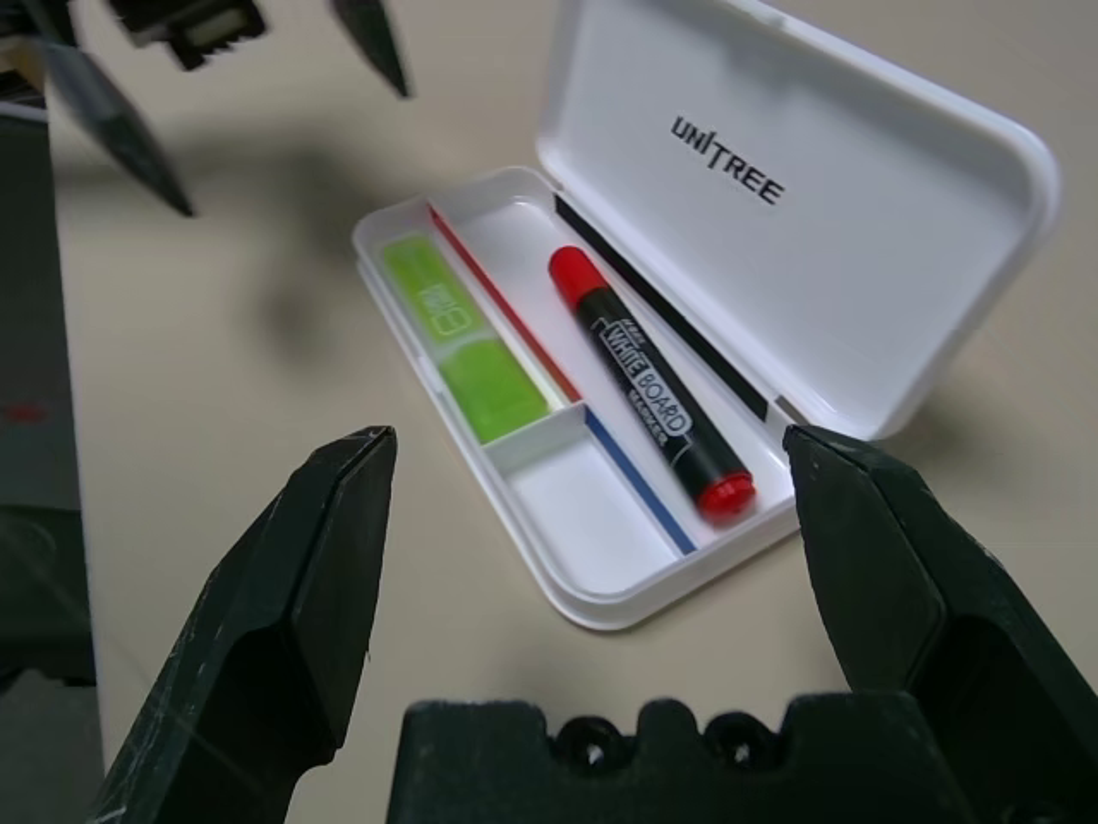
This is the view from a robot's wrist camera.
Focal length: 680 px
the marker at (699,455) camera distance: 7 in
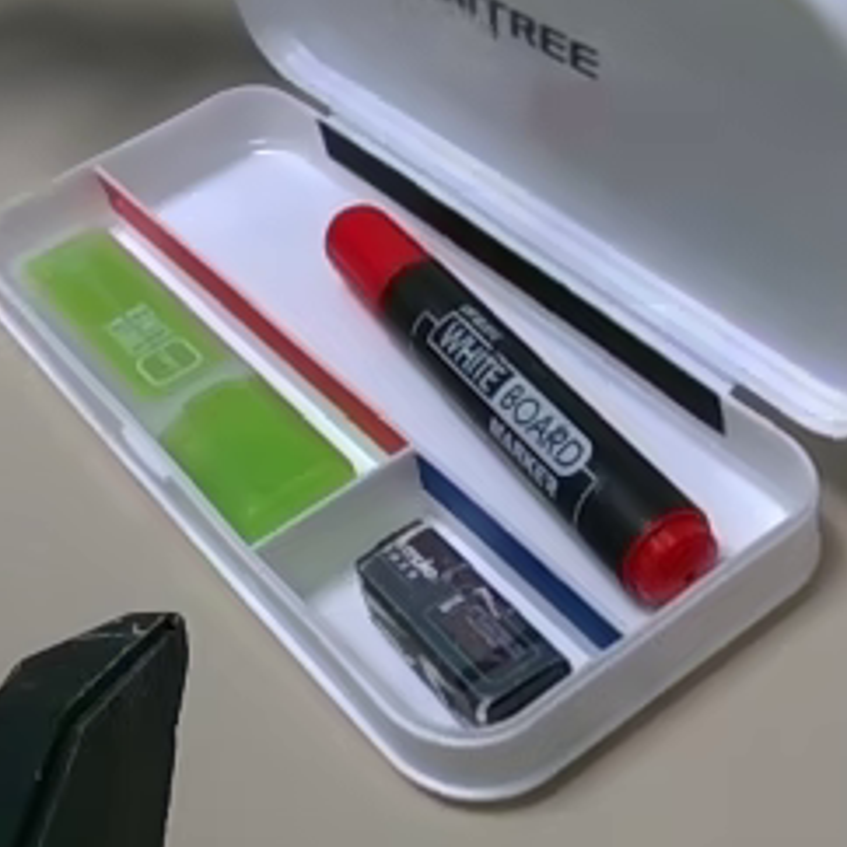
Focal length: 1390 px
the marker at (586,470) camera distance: 9 in
